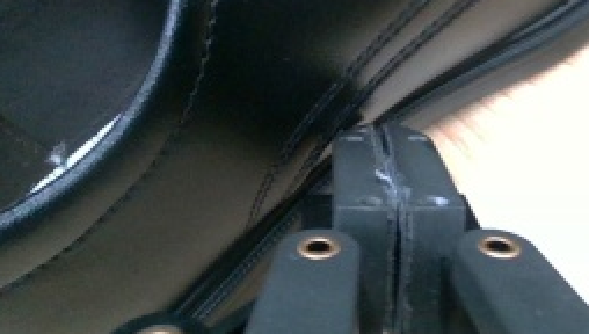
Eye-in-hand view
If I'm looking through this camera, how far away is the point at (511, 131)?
About 13.6 cm
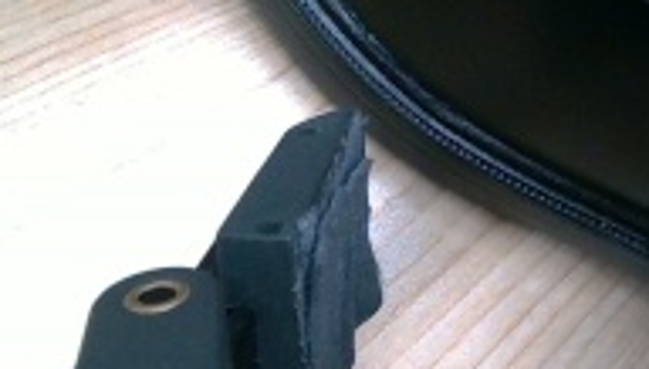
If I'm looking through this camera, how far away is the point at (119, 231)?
About 12.9 cm
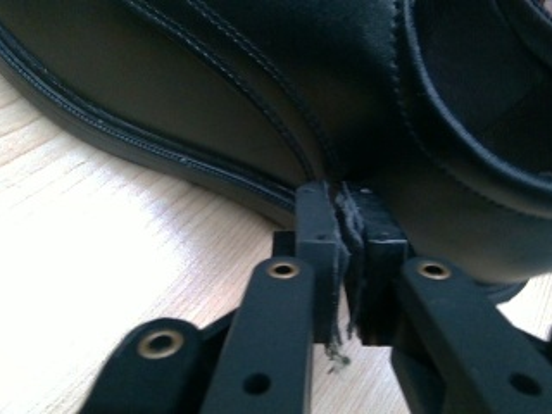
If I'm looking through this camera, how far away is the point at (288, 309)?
About 6.3 cm
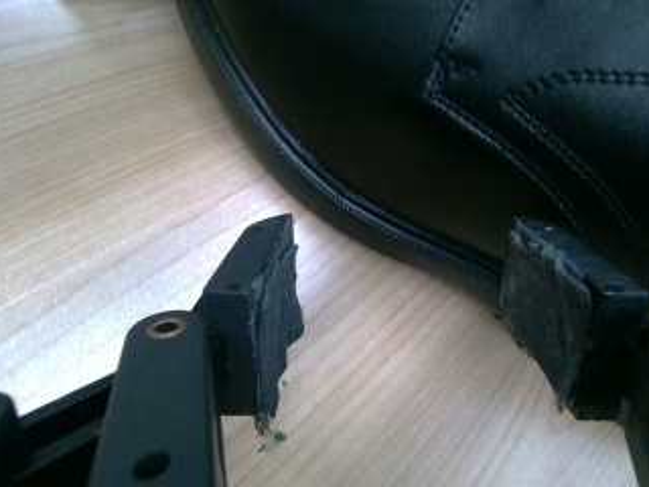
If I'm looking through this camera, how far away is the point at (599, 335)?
About 6.7 cm
